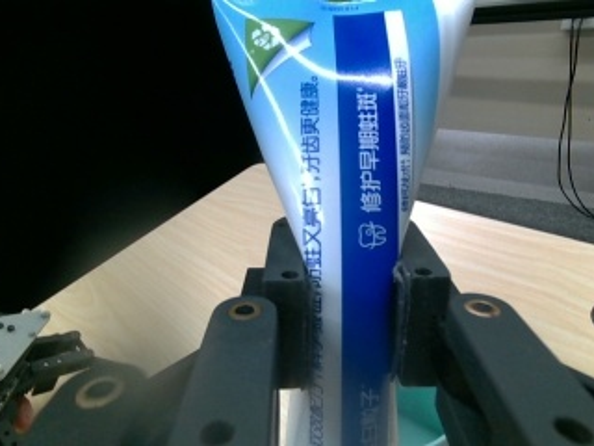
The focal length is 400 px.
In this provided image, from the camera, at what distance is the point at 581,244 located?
387 millimetres

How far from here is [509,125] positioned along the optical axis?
1373 mm

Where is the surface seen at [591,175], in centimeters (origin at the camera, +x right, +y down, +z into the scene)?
(99.5, -16.0, 133.2)

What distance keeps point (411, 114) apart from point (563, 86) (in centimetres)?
142.6

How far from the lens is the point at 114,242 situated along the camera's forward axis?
140.5cm

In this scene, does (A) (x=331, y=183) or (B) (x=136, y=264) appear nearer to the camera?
(A) (x=331, y=183)

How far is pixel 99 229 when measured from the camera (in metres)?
1.350

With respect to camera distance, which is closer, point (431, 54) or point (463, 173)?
point (431, 54)

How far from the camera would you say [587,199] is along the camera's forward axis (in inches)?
54.12

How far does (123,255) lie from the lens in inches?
22.55

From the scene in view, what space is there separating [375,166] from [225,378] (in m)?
0.047

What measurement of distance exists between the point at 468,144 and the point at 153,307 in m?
1.503

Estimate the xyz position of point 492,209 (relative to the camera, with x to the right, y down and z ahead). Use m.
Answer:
(0.757, -0.054, 1.539)

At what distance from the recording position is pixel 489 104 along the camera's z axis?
54.28 inches

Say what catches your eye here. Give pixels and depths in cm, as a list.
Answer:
- tube (357, 175): 7.9 cm

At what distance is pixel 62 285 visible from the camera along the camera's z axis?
52.18 inches

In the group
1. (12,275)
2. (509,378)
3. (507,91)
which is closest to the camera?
(509,378)

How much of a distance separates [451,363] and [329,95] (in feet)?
0.178
